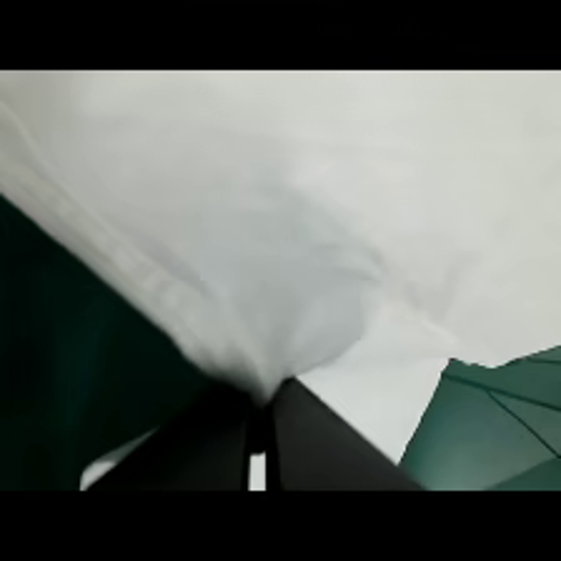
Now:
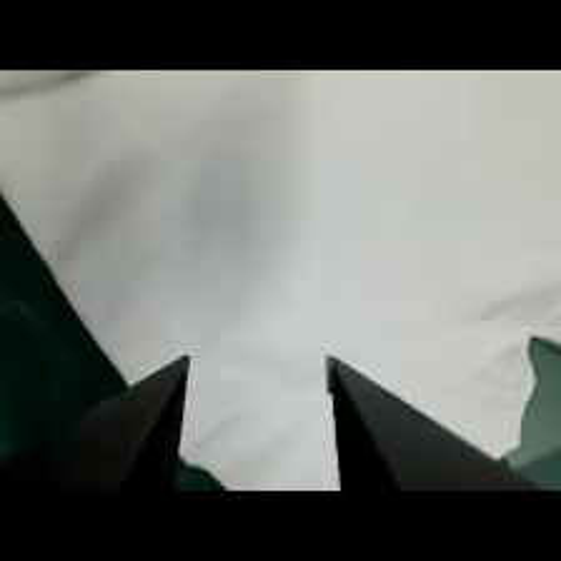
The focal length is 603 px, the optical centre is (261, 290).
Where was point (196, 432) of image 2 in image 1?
hidden
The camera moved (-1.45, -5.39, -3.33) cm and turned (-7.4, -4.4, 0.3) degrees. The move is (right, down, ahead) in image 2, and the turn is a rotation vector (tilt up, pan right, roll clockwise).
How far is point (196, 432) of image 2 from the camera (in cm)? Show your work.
Match in image 1: hidden, so can't triangulate
Depth by eye ≈ 29.8 cm
